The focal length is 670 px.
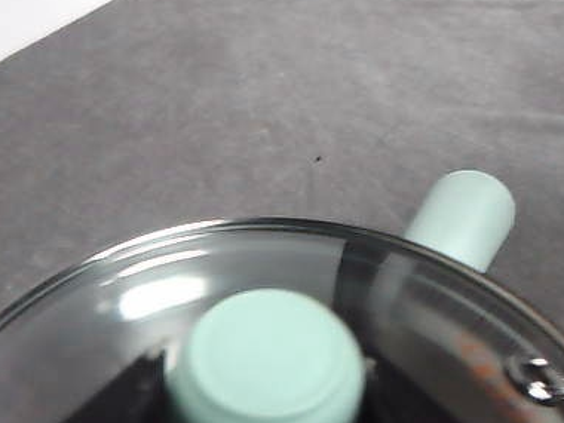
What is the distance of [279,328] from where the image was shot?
0.11m

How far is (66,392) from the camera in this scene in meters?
0.17

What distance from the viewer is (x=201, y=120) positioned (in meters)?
0.49

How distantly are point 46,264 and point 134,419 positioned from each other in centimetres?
30.3

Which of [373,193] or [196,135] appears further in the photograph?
[196,135]

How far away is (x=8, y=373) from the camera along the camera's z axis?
0.539 feet

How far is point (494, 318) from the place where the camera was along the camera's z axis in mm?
178

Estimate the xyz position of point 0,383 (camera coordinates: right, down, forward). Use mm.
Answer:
(-68, 42, 162)

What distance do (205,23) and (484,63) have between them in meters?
0.25

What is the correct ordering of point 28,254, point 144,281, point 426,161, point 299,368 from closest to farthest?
1. point 299,368
2. point 144,281
3. point 28,254
4. point 426,161

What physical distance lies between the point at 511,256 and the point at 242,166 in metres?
0.18

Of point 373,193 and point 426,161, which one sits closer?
point 373,193

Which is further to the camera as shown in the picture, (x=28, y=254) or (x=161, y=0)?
(x=161, y=0)

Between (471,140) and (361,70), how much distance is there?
11.9 cm

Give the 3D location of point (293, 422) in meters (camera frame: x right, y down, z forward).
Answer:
(0.002, 0.032, 0.102)

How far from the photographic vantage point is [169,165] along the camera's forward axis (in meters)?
0.45

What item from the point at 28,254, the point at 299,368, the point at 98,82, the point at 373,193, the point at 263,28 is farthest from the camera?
the point at 263,28

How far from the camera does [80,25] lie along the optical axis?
598 mm

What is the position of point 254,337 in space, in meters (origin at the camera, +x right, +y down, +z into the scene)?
(-0.005, 0.021, 0.112)

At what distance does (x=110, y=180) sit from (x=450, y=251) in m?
0.27

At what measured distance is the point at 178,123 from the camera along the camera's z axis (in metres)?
0.49

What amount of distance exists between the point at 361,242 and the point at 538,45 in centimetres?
47.2

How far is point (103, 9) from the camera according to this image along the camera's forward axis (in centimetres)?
62.3
